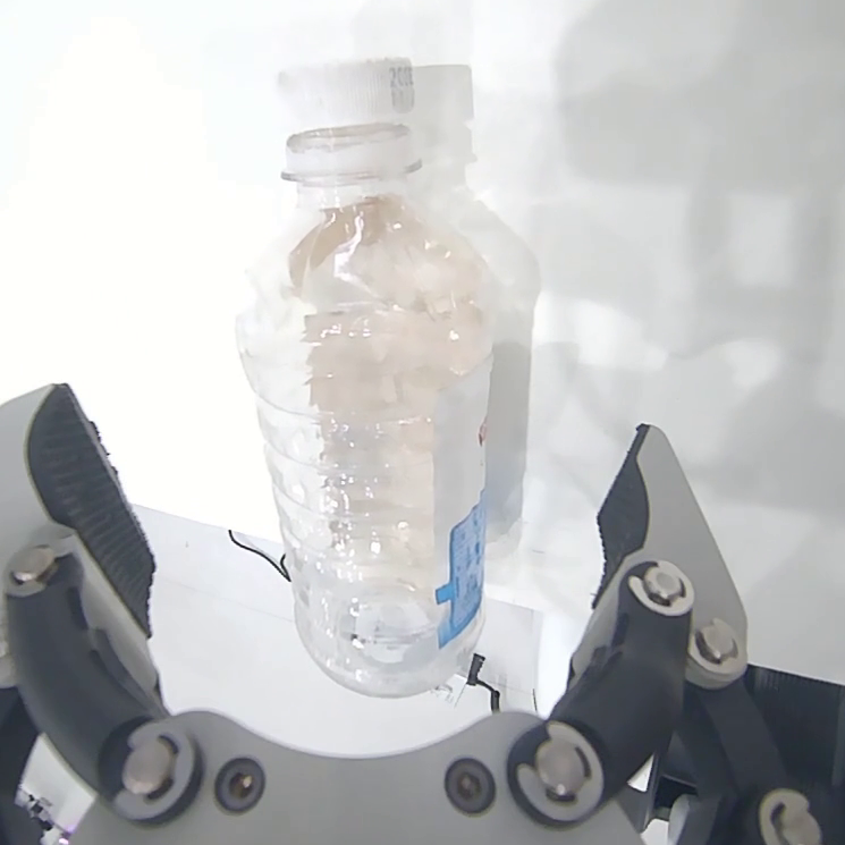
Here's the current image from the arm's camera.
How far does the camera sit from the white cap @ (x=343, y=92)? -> 14 cm
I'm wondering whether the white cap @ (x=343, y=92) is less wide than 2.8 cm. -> yep
